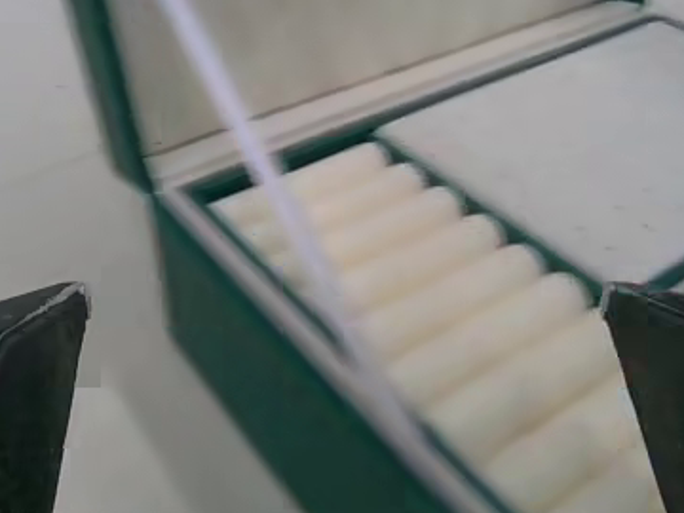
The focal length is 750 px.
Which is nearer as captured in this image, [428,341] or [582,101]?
[428,341]

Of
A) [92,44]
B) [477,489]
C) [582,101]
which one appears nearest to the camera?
[477,489]

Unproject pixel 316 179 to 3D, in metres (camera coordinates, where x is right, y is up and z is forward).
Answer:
(-0.008, 0.022, 0.219)

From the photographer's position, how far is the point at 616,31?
290 mm

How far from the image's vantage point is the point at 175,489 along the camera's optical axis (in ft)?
0.647

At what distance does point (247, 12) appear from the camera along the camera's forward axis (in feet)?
0.739

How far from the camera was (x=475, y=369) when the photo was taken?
6.64 inches

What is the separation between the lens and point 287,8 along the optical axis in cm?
23.2

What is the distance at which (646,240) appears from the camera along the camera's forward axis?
0.650ft

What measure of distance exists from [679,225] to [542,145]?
48 millimetres

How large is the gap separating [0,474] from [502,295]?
139 mm

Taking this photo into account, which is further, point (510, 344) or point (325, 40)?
point (325, 40)

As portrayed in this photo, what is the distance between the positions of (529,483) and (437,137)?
12.0cm

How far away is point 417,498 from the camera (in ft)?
0.455

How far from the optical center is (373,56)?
0.258 meters

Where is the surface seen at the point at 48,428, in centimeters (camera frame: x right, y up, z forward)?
(-3.3, -1.9, 8.2)

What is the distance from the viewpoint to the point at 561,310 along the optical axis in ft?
0.594

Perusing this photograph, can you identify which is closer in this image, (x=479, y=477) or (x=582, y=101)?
(x=479, y=477)

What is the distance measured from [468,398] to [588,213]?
74mm

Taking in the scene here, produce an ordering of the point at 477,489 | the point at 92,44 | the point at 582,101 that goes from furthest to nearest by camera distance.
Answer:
the point at 582,101 > the point at 92,44 > the point at 477,489

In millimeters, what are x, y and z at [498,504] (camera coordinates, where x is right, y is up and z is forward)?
(27, -43, 135)
